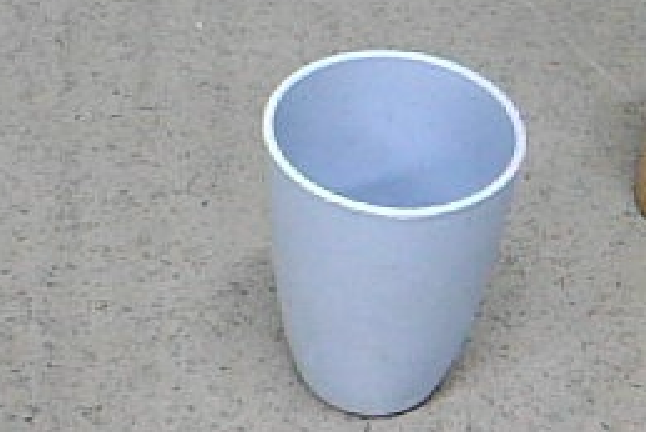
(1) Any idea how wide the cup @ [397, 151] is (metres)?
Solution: 0.069
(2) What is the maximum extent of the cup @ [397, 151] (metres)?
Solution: 0.120
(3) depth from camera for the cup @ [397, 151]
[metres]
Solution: 0.411
